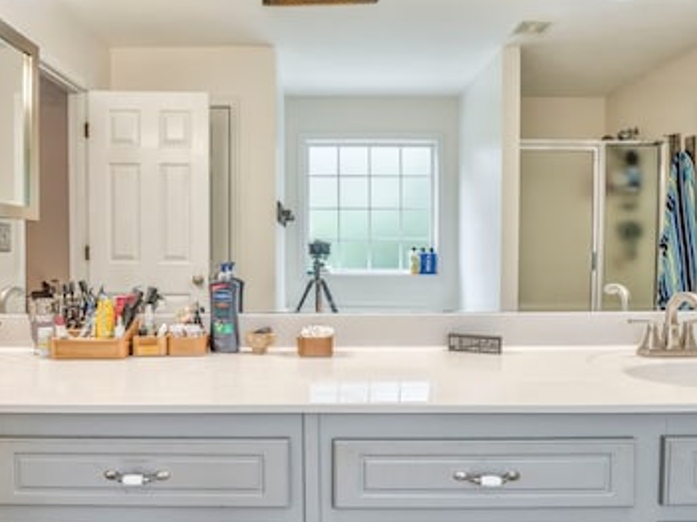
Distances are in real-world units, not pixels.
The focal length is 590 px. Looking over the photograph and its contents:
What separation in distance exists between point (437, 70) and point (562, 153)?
0.43m

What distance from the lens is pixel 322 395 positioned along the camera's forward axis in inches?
46.1

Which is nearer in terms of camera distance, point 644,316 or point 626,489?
point 626,489

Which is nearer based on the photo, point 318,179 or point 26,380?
point 26,380

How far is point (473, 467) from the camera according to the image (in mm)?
1132

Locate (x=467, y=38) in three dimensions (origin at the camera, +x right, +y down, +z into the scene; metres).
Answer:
(0.34, -0.64, 1.71)

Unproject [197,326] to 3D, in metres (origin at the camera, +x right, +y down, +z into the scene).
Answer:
(-0.42, 0.18, 1.62)

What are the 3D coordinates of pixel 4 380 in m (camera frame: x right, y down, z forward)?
(-0.78, 0.27, 1.30)

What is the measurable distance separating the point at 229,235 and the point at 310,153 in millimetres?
335

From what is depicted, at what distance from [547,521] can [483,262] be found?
2.49 ft

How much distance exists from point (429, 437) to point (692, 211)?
1139mm

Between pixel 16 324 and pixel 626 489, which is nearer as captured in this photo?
pixel 626 489

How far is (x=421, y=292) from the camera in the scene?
5.67 ft

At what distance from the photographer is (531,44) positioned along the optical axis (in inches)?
67.4

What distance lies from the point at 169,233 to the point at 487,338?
0.95m

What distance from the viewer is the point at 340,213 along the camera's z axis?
5.62 ft

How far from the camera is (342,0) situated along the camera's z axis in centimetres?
165

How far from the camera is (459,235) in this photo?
1720 mm

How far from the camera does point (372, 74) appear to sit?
1.69 m

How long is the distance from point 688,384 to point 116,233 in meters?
1.62

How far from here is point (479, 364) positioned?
153 centimetres
